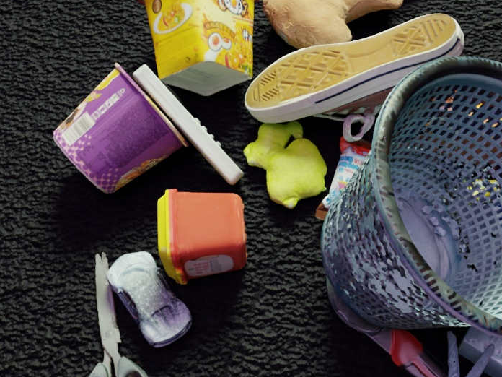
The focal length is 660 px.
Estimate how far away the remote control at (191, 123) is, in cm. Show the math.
Edge pixels: (137, 69), (239, 180)
Physical span parallel to the image plane ≈ 15.5 cm
Span in the image = √((239 − 137)² + (180 − 69)²) = 151 px
Depth = focal length × physical span / span in the image = 660 × 15.5 / 151 = 67.7 cm
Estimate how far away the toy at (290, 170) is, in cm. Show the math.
Edge pixels: (262, 123), (310, 197)
Physical span parallel to the image plane ≈ 9.4 cm
Span in the image = √((310 − 262)² + (197 − 123)²) = 88 px
Depth = focal length × physical span / span in the image = 660 × 9.4 / 88 = 70.5 cm
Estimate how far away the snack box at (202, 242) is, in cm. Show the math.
Edge pixels: (183, 191), (183, 284)
Physical span parallel to the image plane ≈ 9.1 cm
Span in the image = 284 − 191 = 93 px
Depth = focal length × physical span / span in the image = 660 × 9.1 / 93 = 64.6 cm
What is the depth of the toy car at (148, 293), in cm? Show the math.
Edge pixels: (121, 256), (177, 340)
Physical span parallel to the image plane ≈ 9.8 cm
Span in the image = √((177 − 121)² + (340 − 256)²) = 101 px
Depth = focal length × physical span / span in the image = 660 × 9.8 / 101 = 64.0 cm
